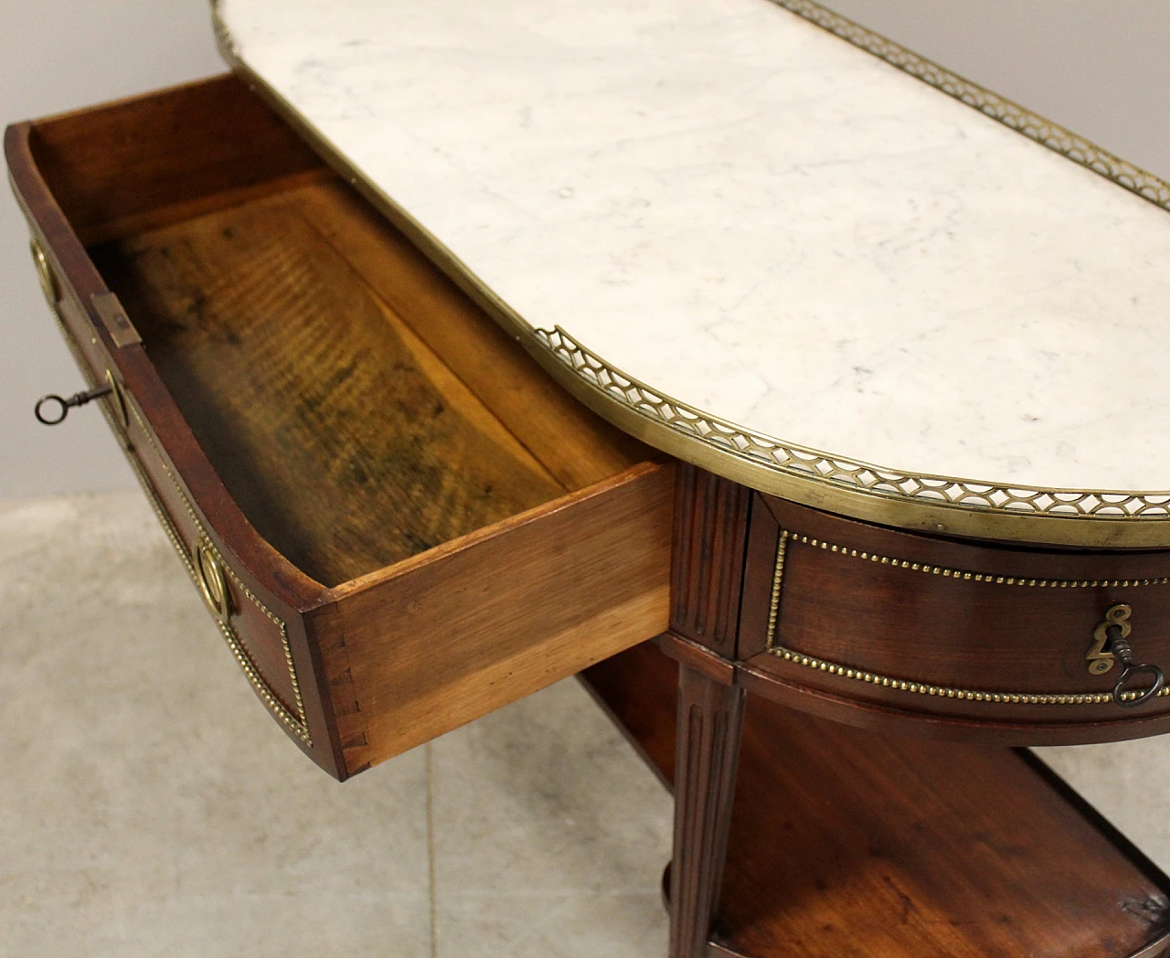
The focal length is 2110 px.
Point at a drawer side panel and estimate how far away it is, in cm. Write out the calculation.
Pixel: (505, 611)
Edges: (346, 702), (669, 519)
Apparent size = √((669 − 346)² + (702 − 519)²) = 371 px
Actual size ≈ 27.0 cm
Depth = focal length × actual size / apparent size = 2110 × 27.0 / 371 = 153.6 cm
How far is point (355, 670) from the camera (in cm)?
148.2
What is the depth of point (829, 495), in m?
1.450
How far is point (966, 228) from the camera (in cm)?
169.5
